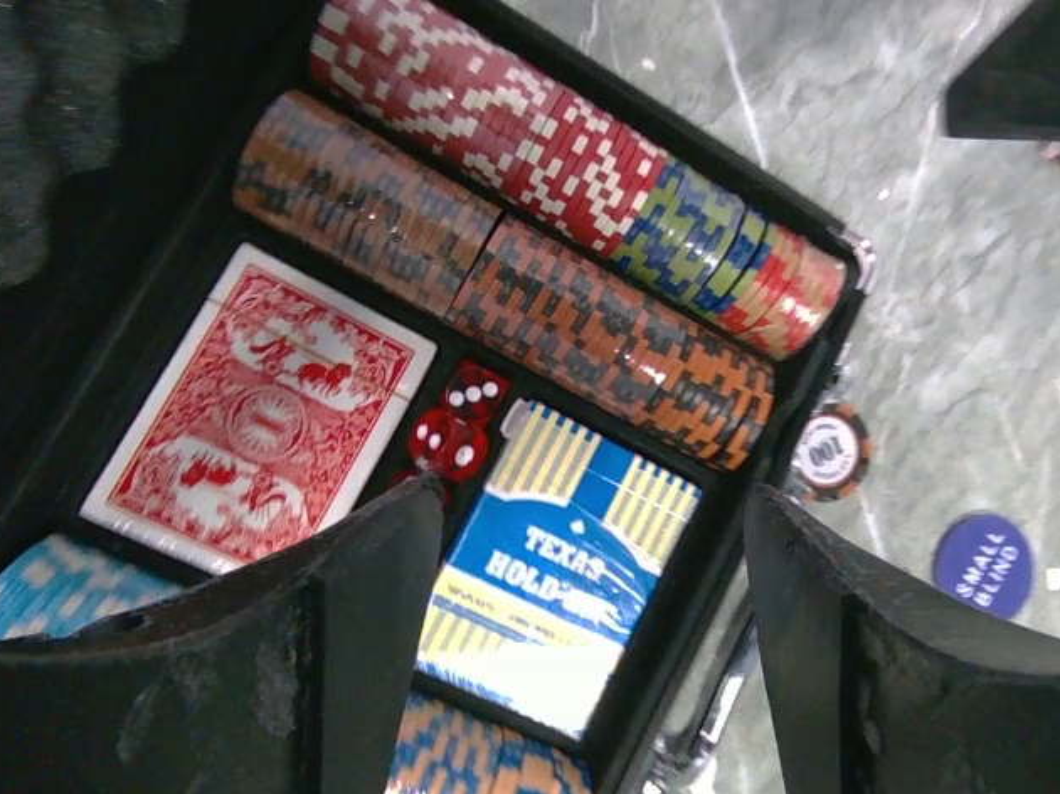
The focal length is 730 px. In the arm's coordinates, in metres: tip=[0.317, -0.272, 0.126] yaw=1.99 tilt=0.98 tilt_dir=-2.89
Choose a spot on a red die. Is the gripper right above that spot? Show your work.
Red die: at (475, 394)
Spot straight below the gripper: (534, 479)
Error right in the picture ≈ -0.019 m
Error up in the picture ≈ 0.026 m
Picture right, in the arm's axes = (cos(yaw), sin(yaw)) = (cos(1.99), sin(1.99)) = (-0.407, 0.913)
Picture up, in the arm's axes = (-sin(yaw), cos(yaw)) = (-0.913, -0.407)
Move = error right × picture right + error up × picture up = -0.019 × (-0.407, 0.913) + 0.026 × (-0.913, -0.407) = (-0.016, -0.028) m
New position = tip + move = (0.317, -0.272) + (-0.016, -0.028) = (0.301, -0.300) m
Distance to move = √((-0.016)² + (-0.028)²) = 0.032 m
Lined up (within 0.02 m)? 0.032 ≥ 0.02, so no
